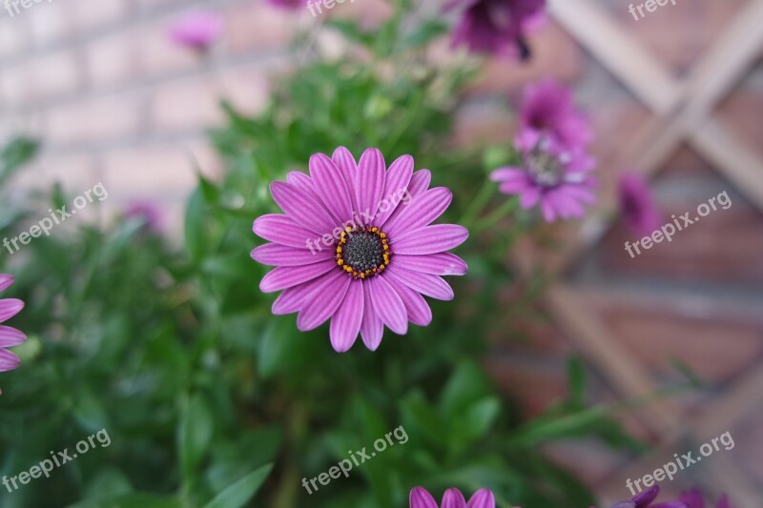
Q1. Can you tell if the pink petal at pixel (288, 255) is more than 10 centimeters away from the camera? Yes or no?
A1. yes

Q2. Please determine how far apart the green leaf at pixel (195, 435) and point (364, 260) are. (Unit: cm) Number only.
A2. 11.1

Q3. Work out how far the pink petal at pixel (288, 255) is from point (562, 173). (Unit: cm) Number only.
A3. 11.9

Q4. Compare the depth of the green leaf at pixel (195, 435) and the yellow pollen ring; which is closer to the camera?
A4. yellow pollen ring

